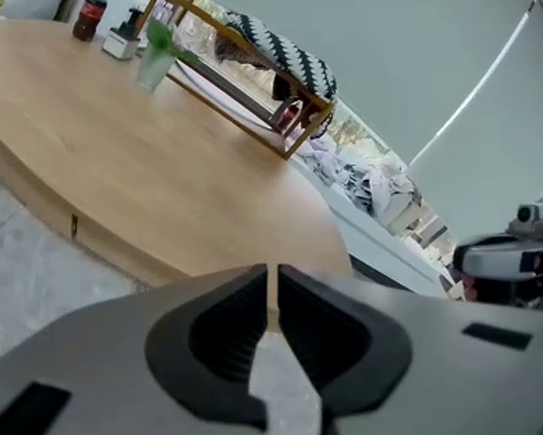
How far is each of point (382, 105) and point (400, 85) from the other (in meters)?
0.153

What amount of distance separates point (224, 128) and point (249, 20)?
329mm

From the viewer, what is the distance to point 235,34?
1.416 ft

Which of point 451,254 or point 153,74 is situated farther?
point 451,254

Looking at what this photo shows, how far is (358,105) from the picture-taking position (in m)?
0.958

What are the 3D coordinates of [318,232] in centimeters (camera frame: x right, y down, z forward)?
(10.8, 3.6, 49.4)

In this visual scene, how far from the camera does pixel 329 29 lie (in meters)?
0.730

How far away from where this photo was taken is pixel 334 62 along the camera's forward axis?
828 mm

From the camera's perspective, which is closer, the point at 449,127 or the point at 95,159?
the point at 95,159

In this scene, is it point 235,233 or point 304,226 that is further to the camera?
point 304,226

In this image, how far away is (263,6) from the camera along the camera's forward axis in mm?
674

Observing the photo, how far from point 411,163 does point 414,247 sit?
713 millimetres

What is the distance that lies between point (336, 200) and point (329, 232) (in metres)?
0.618

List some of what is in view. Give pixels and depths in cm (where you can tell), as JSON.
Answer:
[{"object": "dark bottle", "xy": [89, 11]}, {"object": "striped cloth", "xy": [283, 60], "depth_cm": 45.2}, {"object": "wooden rack", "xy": [235, 73], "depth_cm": 108.3}]

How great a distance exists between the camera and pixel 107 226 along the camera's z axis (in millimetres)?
191

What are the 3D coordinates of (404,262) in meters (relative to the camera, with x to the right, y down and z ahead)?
(0.966, 0.374, 1.434)

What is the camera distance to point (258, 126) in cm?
81.0

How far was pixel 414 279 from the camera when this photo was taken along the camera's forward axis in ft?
5.142
